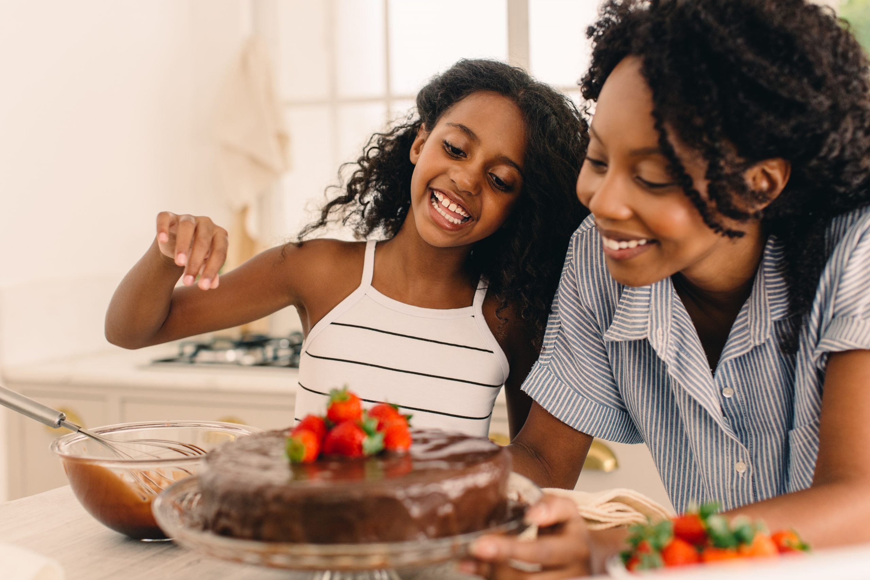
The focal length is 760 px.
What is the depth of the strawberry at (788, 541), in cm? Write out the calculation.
Edge pixels: (771, 534), (809, 549)
Actual span ≈ 3.3 cm
Apparent span = √((809 - 771)² + (549 - 534)²) = 41 px
Depth = focal length × actual span / apparent span = 760 × 3.3 / 41 = 61.2 cm
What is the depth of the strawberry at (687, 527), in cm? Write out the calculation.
Edge pixels: (672, 529), (705, 529)
Actual span ≈ 2.6 cm
Apparent span = 705 - 672 = 33 px
Depth = focal length × actual span / apparent span = 760 × 2.6 / 33 = 59.9 cm
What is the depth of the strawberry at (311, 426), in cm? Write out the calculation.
Edge pixels: (301, 420), (326, 434)
Actual span ≈ 3.0 cm
Apparent span = √((326 - 301)² + (434 - 420)²) = 29 px
Depth = focal length × actual span / apparent span = 760 × 3.0 / 29 = 78.6 cm
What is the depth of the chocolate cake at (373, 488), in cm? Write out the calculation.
Edge pixels: (198, 486), (508, 486)
Actual span ≈ 28.0 cm
Apparent span = 508 - 198 = 310 px
Depth = focal length × actual span / apparent span = 760 × 28.0 / 310 = 68.6 cm
